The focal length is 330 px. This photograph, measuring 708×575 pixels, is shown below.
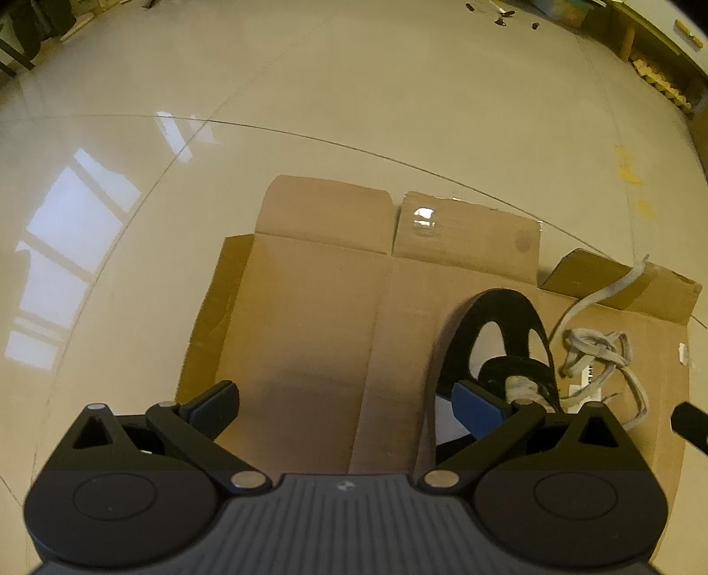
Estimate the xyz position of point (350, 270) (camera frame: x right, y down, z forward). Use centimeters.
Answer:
(0.6, -3.2, 29.6)

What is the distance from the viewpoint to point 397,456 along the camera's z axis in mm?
246

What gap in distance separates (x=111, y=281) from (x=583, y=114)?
30.21 inches

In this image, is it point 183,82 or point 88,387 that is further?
point 183,82

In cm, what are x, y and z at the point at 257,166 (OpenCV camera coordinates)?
(-10.0, -16.1, 34.5)

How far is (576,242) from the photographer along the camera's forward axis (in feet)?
1.024

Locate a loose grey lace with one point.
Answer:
(594, 350)

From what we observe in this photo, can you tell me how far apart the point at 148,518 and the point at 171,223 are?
34.8cm

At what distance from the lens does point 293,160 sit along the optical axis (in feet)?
1.137

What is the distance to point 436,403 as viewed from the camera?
0.748 feet

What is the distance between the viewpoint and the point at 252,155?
1.153 feet

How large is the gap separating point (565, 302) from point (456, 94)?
0.331 m

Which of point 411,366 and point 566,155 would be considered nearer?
point 411,366

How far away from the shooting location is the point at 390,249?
0.991ft

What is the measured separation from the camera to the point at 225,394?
123mm

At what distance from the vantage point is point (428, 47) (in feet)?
1.440

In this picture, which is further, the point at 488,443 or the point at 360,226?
the point at 360,226

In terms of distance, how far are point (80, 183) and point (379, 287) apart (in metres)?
0.474
